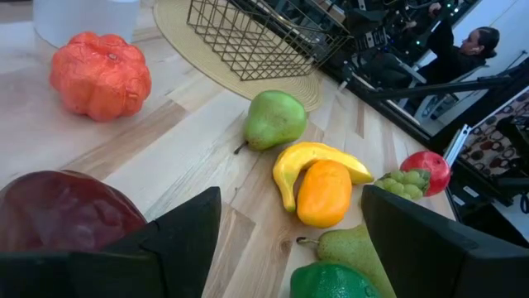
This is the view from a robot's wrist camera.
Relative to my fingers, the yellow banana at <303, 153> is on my right.
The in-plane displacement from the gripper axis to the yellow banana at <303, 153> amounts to 1.4 in to the right and 2.4 in down.
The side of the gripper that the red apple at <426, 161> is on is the right.
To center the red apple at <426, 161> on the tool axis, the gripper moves 10.3 in to the right and 4.5 in down.
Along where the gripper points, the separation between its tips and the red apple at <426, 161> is 12.8 in.
